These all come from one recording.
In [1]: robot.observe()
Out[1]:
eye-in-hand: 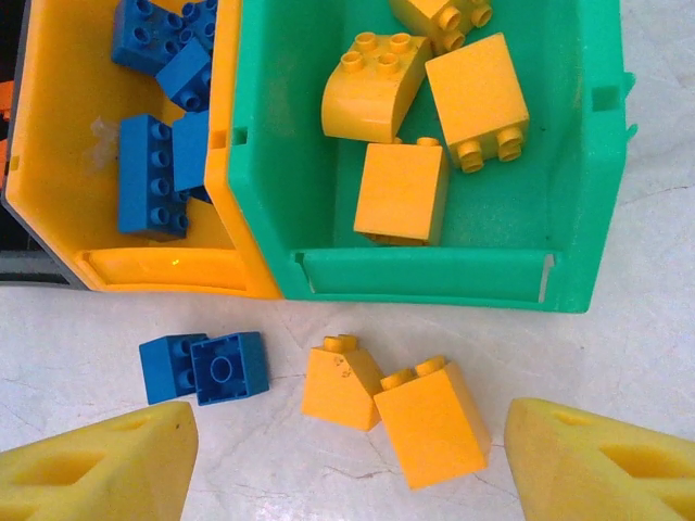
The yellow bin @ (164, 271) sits 20.6 cm from the camera.
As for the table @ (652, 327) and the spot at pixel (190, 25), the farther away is the spot at pixel (190, 25).
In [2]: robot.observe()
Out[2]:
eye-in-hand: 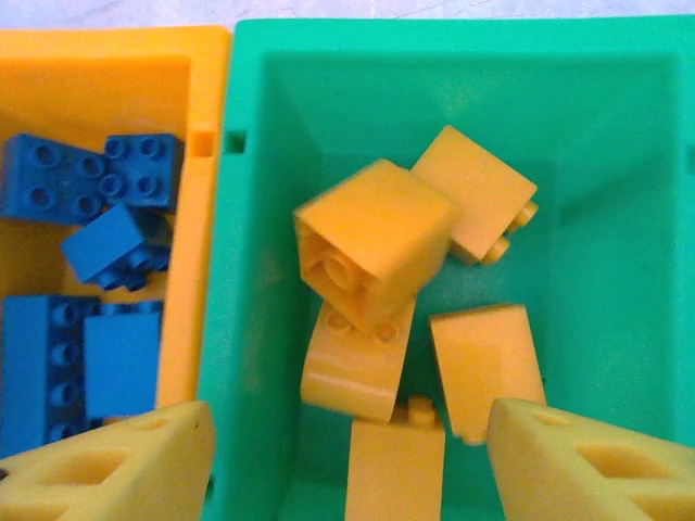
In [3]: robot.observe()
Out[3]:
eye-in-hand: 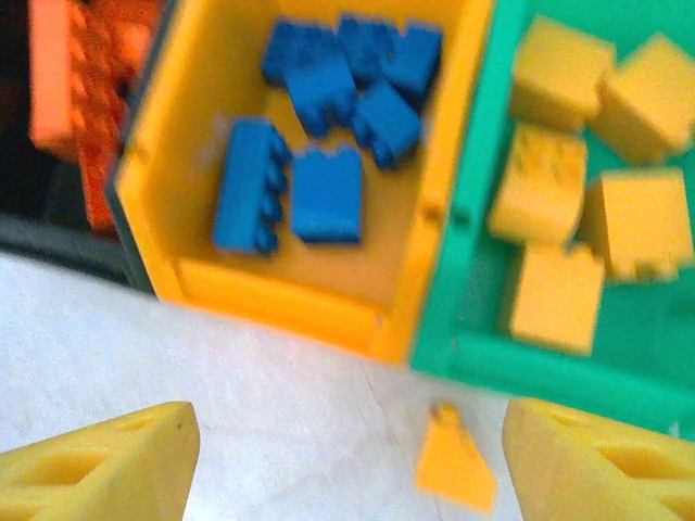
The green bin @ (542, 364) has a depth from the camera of 16.1 cm.
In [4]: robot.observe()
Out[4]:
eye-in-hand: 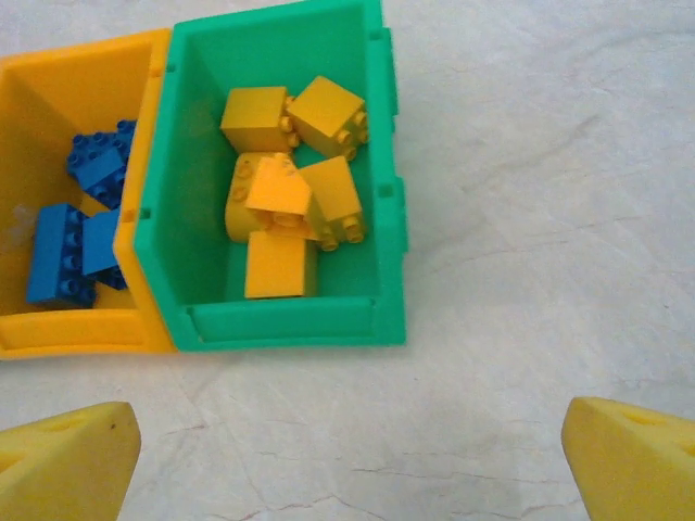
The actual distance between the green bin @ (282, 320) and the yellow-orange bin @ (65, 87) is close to 21.6 cm.
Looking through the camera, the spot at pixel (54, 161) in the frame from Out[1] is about 20.4 cm away.
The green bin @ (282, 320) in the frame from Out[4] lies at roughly 20.8 cm from the camera.
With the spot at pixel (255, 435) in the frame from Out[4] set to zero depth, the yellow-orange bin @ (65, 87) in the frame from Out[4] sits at 4.0 cm.
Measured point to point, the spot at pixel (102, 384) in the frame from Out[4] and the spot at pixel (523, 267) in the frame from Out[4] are 26.1 cm apart.
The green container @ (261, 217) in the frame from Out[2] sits 11.8 cm from the camera.
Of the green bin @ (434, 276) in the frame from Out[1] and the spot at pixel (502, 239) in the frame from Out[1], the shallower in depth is the green bin @ (434, 276) in the frame from Out[1].
